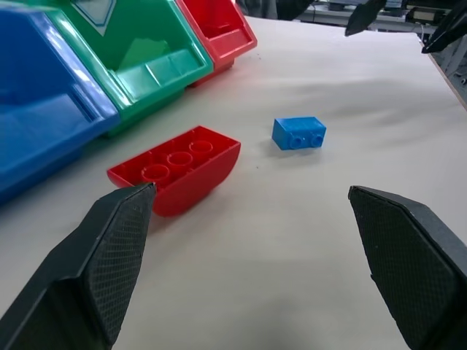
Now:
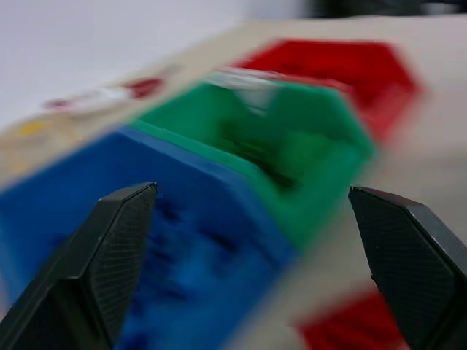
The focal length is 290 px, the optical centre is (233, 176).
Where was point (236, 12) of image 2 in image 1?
out of view
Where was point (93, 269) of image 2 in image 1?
on the gripper
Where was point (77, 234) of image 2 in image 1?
on the gripper
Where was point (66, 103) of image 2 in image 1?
out of view
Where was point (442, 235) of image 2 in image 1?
on the gripper
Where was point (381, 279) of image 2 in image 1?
on the gripper
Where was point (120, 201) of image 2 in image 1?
on the gripper
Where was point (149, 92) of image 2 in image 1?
out of view
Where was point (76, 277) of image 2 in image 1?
on the gripper
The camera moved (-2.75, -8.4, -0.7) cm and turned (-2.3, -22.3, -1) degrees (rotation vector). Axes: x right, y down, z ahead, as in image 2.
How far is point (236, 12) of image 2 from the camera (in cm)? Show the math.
In image 1: out of view, so can't triangulate
Estimated depth ≈ 77.1 cm
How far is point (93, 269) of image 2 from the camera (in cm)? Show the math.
In image 1: it moves with the camera, so can't triangulate
Estimated depth ≈ 5.8 cm
